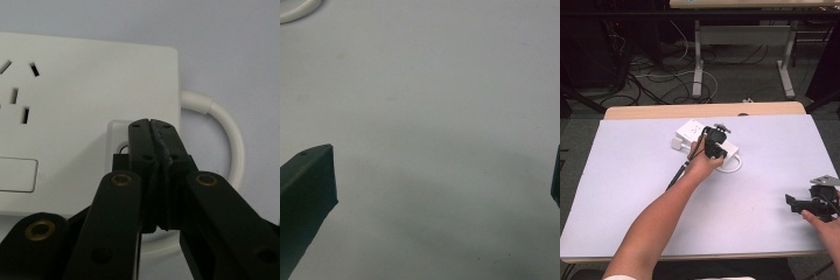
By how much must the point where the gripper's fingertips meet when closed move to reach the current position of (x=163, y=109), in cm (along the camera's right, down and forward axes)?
(0.5, -2.2, 0.6)

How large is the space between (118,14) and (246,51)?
0.278 ft

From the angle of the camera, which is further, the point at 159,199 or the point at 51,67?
the point at 51,67

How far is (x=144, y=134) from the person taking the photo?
93 millimetres

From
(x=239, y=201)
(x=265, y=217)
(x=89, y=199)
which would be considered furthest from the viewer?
(x=265, y=217)

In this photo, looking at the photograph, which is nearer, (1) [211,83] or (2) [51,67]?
(2) [51,67]

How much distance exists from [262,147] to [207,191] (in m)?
0.092

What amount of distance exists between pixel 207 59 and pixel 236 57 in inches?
0.75

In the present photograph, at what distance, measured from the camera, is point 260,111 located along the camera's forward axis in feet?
0.494

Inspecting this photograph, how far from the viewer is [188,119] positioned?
145 millimetres

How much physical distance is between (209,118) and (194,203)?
87 mm

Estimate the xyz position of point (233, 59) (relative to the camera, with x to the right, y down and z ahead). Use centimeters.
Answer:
(5.8, -5.1, 15.9)

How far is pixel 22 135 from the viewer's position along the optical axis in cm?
10.9

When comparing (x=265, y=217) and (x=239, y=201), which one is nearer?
(x=239, y=201)

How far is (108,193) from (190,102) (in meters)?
0.086

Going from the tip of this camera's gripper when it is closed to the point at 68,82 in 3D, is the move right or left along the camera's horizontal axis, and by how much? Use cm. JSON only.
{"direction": "left", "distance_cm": 4.0}

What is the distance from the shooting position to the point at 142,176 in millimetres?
80

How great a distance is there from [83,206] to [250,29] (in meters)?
0.152

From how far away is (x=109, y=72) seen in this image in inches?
4.79

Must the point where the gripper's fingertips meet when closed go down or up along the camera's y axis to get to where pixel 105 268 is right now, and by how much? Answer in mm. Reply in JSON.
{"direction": "down", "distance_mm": 17}

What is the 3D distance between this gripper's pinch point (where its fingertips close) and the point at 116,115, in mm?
26

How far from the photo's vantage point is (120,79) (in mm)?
121

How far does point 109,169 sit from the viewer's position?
0.108 m

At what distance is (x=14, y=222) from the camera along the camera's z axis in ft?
0.397

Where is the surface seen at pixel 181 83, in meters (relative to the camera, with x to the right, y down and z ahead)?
(0.024, -0.033, 0.150)

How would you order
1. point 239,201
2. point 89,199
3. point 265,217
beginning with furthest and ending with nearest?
point 265,217, point 89,199, point 239,201

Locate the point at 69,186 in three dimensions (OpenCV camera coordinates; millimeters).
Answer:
(-30, 19, 105)
